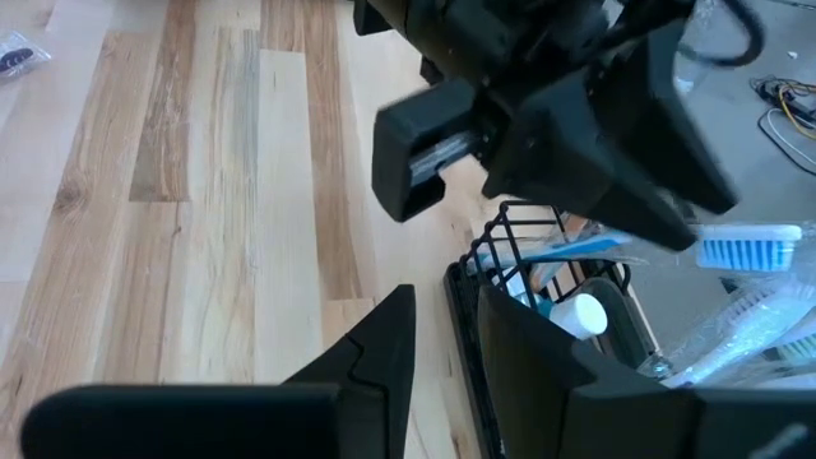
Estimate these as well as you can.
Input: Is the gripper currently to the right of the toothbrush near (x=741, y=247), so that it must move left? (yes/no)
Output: No.
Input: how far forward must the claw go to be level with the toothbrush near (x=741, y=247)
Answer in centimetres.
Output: 4.3 centimeters.
